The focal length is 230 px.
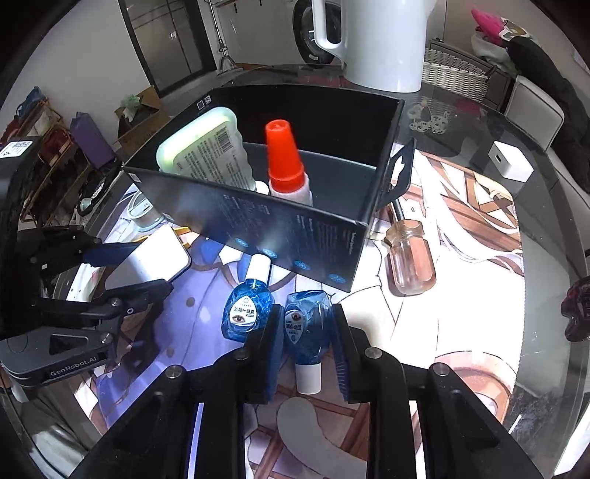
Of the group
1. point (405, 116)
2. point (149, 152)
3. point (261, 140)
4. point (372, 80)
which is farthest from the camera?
point (372, 80)

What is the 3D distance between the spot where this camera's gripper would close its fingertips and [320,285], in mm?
24

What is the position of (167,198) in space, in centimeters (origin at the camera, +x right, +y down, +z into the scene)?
(-9.3, -3.8, 12.9)

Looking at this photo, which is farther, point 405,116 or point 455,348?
point 405,116

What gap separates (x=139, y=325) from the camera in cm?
13.8

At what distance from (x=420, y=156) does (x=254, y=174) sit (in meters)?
0.164

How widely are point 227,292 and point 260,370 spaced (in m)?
0.085

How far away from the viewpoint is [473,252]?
141 mm

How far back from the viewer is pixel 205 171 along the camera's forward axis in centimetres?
12.2

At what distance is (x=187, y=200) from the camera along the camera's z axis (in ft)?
0.391

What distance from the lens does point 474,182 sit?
173 millimetres

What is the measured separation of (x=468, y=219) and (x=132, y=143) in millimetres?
1567

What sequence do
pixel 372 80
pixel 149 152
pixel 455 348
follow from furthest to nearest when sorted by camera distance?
pixel 372 80 → pixel 149 152 → pixel 455 348

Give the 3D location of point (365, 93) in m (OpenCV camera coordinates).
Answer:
(0.043, -0.117, 0.128)

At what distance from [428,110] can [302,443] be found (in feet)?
1.312

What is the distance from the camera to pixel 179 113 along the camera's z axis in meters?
0.145

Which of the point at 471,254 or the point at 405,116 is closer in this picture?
the point at 471,254

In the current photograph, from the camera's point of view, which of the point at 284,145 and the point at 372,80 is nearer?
the point at 284,145

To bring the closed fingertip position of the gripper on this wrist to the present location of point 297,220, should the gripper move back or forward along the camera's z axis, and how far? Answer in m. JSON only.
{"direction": "back", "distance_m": 0.039}

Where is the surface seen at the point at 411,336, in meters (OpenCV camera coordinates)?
(0.065, 0.050, 0.121)

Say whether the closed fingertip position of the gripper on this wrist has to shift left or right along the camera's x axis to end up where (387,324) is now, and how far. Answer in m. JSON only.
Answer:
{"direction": "right", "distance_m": 0.048}

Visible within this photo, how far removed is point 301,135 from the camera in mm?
188

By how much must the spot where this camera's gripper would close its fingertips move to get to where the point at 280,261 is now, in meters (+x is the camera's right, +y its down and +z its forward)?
(-0.017, -0.033, 0.012)

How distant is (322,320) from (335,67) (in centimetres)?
49.3

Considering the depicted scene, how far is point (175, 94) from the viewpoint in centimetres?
154.8

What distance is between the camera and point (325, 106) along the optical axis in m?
0.153

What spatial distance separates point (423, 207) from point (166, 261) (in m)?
0.205
